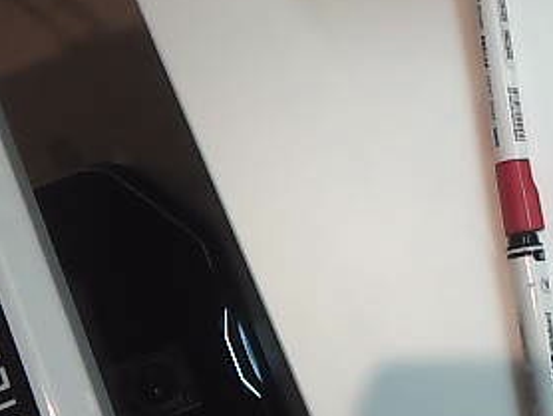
(1) Quick one: depth of pixel (148,271)? Tell me briefly.
Solution: 1.050 m, roughly.
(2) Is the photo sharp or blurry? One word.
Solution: Blurry
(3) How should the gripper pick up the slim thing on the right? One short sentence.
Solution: Grip it lightly across its narrow width so it doesn't roll or slip.
(4) Between the point at (498,70) and pixel (329,40), what's the distance? Tell me briefly.
Solution: About 0.076 m, straight-line.
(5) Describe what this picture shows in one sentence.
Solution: A close-up of a pale surface with a glossy dark object on the left and a slim white pen-like object with a red section and small print on the right.
(6) what depth is the point at (498,70) at
Tell me briefly.
Solution: Estimated at 0.378 m.
(7) What's the camera's distance to pixel (201,32)? Tell me briefly.
Solution: Maybe 0.408 m.
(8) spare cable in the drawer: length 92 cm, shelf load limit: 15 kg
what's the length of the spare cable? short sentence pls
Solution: The spare cable is 92 cm long.
